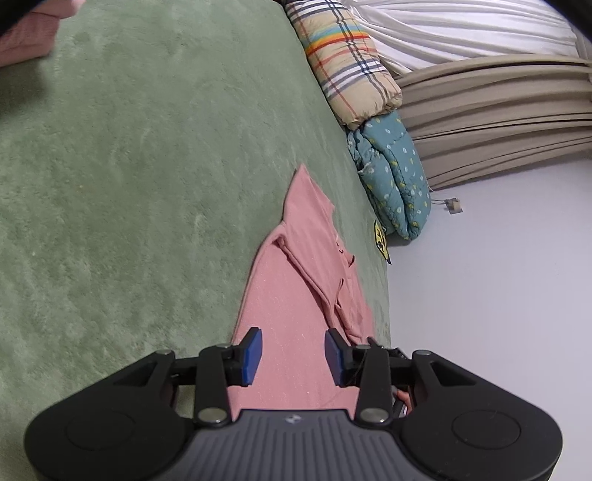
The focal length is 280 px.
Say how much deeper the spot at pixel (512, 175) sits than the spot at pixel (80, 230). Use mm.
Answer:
1319
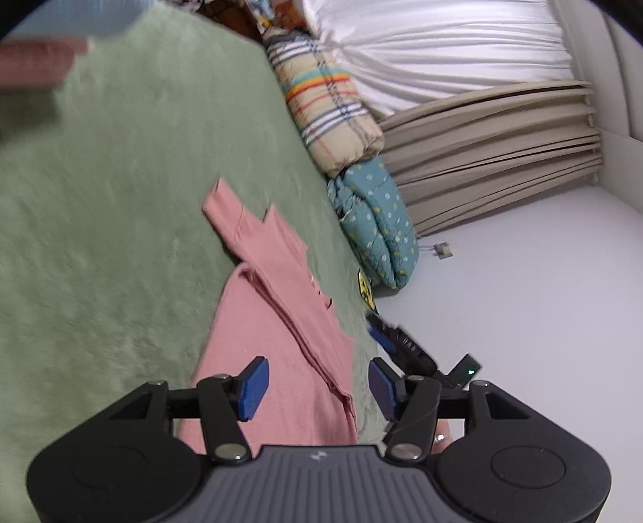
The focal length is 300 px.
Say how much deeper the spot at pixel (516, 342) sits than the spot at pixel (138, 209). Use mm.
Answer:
875
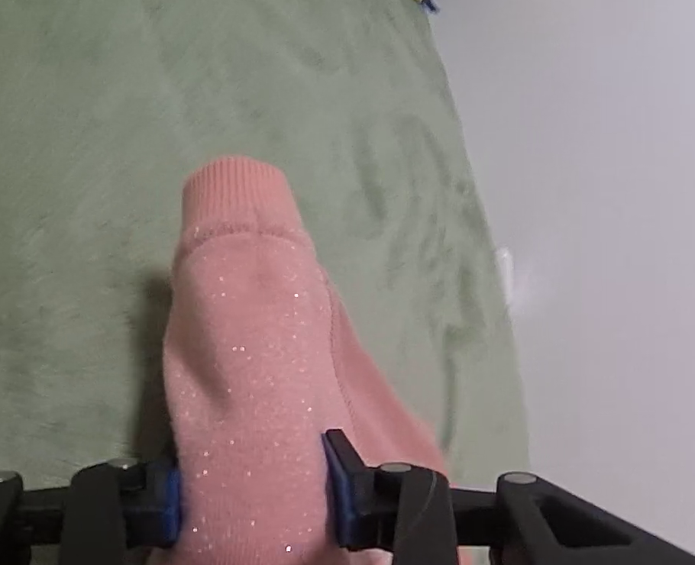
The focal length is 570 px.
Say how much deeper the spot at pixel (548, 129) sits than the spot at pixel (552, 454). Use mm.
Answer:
151
